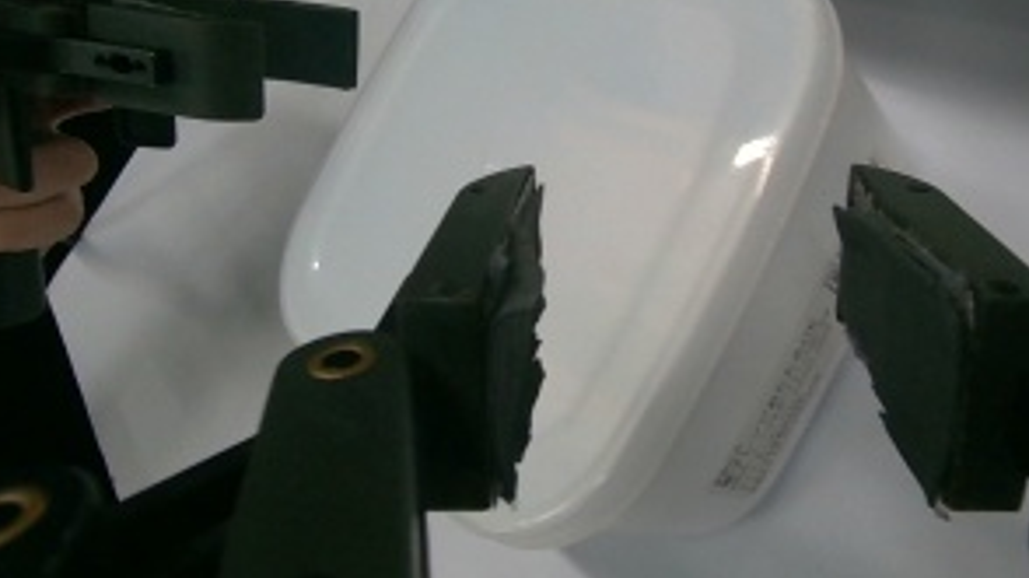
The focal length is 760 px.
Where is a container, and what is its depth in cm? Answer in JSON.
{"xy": [624, 166], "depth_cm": 13.5}
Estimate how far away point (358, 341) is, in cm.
7.2
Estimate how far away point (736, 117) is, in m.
0.124
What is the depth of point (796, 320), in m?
0.138
